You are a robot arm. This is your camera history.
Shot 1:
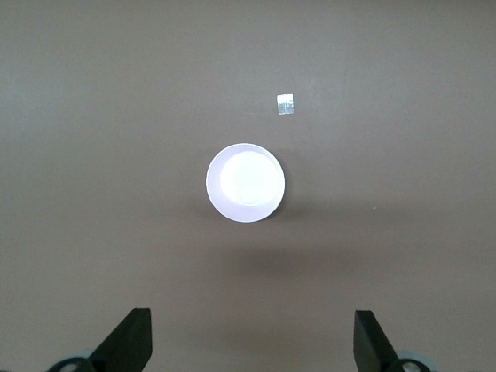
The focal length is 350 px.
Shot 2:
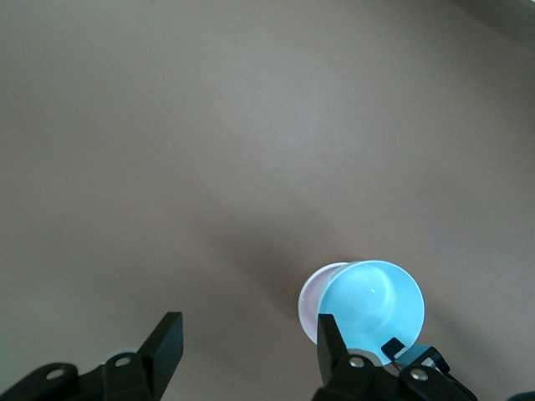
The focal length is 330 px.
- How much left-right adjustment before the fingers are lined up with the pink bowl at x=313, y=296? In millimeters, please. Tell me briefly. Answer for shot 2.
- Something like 70mm right.
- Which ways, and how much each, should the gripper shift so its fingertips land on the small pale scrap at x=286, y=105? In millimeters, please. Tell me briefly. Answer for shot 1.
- 25mm right, 156mm up and 386mm forward in the gripper frame.
